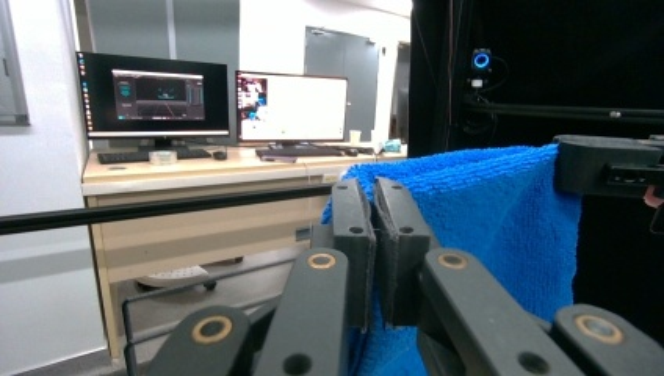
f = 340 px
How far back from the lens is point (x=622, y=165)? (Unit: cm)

~15.1 centimetres

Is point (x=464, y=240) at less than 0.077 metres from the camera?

No

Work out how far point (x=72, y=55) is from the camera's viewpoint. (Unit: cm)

~128.8 centimetres

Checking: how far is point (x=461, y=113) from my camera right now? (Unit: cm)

~151.6 centimetres

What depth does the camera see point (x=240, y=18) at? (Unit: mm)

~1803 millimetres

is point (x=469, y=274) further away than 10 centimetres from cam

No

